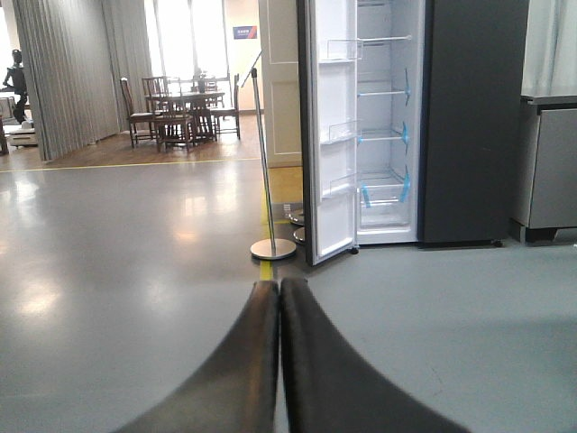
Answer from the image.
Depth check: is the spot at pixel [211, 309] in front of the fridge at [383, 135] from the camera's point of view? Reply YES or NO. YES
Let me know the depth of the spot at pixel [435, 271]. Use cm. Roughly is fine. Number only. 218
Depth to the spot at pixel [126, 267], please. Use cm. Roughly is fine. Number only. 246
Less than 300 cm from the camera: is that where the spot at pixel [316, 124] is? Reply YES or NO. YES
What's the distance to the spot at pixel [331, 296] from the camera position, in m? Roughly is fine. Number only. 2.00
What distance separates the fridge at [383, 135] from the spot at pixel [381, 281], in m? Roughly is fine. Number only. 1.07
